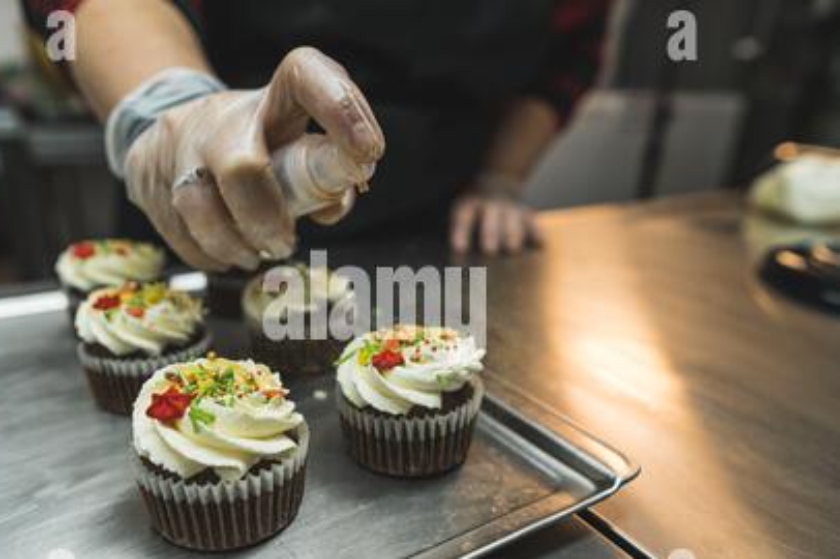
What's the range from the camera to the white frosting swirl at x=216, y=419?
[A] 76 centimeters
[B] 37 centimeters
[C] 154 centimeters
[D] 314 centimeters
[B] 37 centimeters
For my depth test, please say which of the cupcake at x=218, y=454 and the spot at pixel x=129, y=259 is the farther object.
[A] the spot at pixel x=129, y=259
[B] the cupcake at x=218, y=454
[A] the spot at pixel x=129, y=259
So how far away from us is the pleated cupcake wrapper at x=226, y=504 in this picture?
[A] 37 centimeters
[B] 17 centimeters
[A] 37 centimeters
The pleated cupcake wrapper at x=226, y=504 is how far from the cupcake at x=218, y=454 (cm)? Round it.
2 centimeters
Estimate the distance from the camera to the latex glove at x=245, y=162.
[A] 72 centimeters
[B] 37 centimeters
[B] 37 centimeters
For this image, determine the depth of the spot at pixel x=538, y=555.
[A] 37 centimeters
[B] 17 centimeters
[A] 37 centimeters
